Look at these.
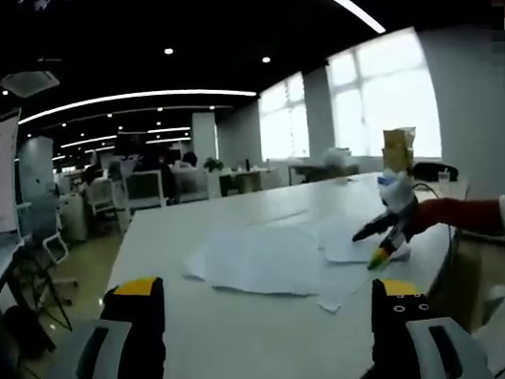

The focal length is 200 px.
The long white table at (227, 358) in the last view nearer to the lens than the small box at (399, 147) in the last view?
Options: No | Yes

Yes

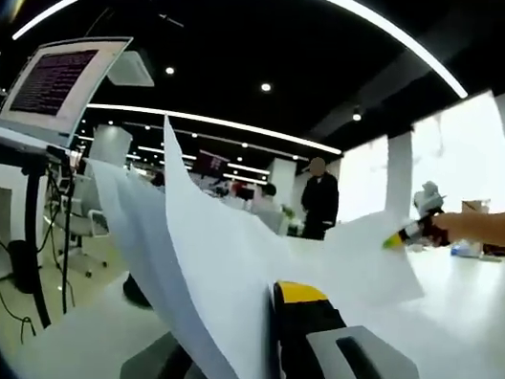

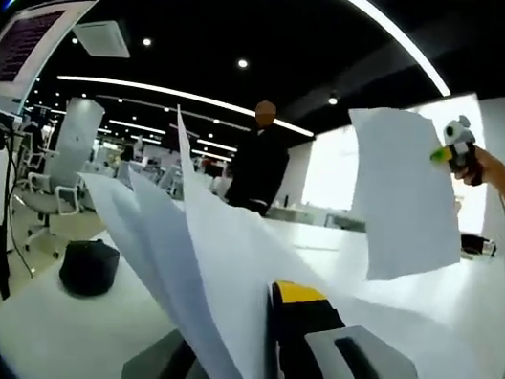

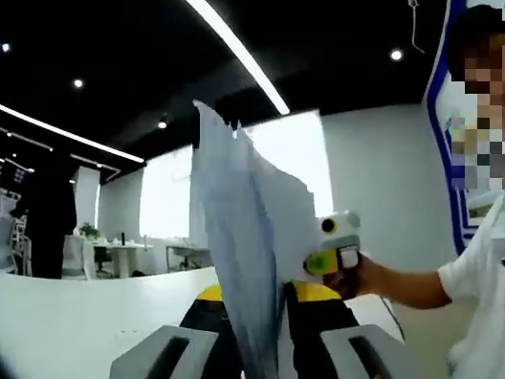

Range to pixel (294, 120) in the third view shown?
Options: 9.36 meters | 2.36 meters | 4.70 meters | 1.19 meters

4.70 meters

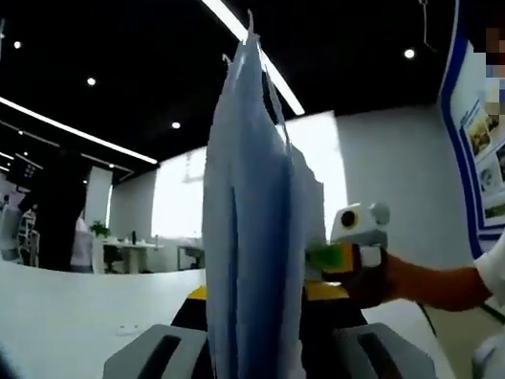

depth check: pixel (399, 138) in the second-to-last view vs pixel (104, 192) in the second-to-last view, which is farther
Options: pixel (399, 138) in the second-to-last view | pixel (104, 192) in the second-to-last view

pixel (104, 192) in the second-to-last view

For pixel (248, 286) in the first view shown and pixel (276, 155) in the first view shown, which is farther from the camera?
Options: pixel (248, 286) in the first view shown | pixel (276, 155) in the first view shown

pixel (276, 155) in the first view shown

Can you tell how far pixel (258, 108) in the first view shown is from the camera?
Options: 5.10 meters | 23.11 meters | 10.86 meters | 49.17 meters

5.10 meters

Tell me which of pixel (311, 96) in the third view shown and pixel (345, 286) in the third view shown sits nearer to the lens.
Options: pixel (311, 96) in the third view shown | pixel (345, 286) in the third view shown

pixel (345, 286) in the third view shown

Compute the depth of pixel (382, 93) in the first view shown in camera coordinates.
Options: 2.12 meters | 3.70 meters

2.12 meters

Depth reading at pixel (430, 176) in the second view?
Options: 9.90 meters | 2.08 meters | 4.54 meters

2.08 meters

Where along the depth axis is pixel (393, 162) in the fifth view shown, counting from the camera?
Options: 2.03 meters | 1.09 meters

2.03 meters

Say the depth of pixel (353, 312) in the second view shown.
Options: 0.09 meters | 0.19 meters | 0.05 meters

0.19 meters

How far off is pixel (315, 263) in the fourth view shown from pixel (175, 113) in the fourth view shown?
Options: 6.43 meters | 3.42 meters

3.42 meters

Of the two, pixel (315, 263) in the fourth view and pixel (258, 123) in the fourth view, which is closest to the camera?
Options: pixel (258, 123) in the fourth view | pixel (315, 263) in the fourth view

pixel (315, 263) in the fourth view

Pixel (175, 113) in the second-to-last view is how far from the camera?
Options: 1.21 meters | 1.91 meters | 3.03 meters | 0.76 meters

3.03 meters

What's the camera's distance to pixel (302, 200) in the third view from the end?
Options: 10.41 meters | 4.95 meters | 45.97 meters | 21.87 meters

4.95 meters

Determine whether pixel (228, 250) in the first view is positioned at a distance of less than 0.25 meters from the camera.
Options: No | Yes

No

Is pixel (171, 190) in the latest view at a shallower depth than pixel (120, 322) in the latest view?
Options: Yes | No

No

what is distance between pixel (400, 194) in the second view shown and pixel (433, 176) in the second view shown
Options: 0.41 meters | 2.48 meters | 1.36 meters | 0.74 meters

0.74 meters

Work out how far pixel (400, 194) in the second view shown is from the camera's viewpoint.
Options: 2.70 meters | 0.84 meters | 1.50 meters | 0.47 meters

2.70 meters

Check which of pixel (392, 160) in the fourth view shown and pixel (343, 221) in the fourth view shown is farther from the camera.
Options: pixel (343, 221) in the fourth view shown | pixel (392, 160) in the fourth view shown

pixel (392, 160) in the fourth view shown

